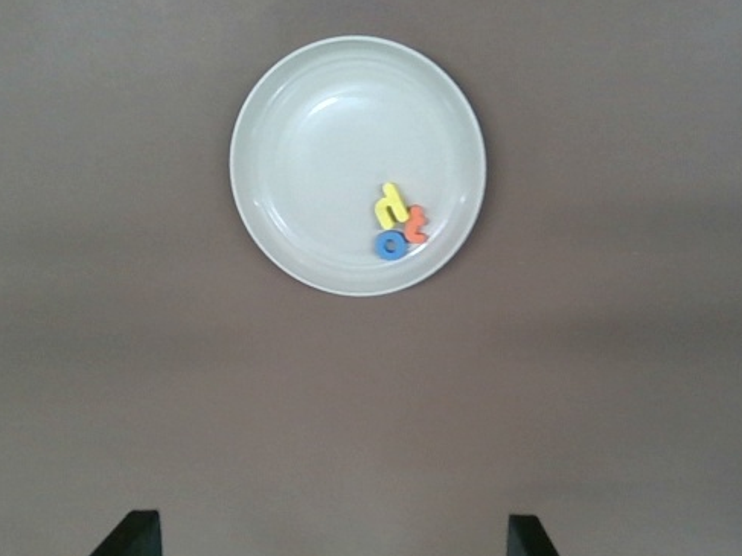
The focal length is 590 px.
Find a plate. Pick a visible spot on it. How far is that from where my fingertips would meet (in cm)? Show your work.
Where the fingertips would meet: at (339, 527), depth ~ 16.4 cm
Plate: at (352, 116), depth ~ 45.8 cm
Ahead = object depth - fingertip depth = 45.8 - 16.4 = 29.4 cm
Right of the fingertips ~ -0.9 cm
Down from the fingertips ~ -21.3 cm
Straight-line distance = sqrt(ahead**2 + right**2 + down**2) = sqrt(29.4**2 + (-0.9)**2 + (-21.3)**2) = 36.3 cm
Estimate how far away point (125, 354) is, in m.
0.56
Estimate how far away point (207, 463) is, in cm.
59.7
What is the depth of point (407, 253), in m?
0.49
